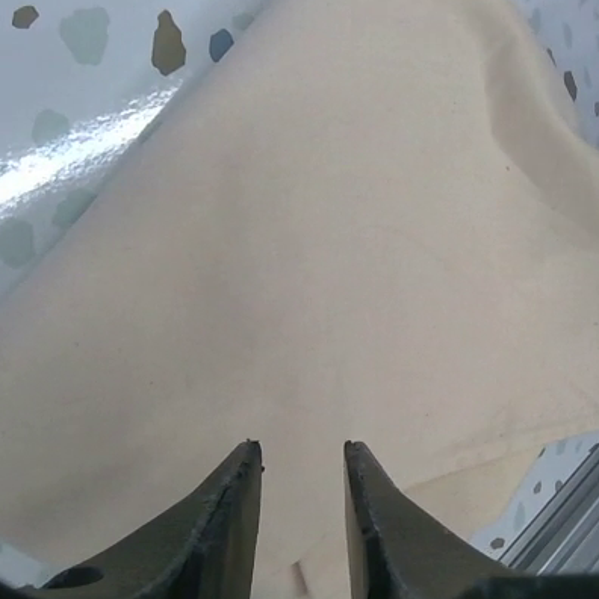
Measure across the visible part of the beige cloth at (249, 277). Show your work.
True size ≈ 19.7 cm
Opposite edges: (125, 165), (462, 469)
Size in pixels = sqrt((462 - 125)^2 + (469 - 165)^2) = 454 px
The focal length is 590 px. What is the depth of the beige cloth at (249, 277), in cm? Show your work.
Distance = focal length * true size / size in pixels = 590 * 19.7 / 454 = 25.6 cm
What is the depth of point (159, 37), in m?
0.25
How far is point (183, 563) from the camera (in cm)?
7.6
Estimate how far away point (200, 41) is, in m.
0.26
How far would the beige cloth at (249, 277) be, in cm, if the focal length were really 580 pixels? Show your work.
Distance = focal length * true size / size in pixels = 580 * 19.7 / 454 = 25.2 cm
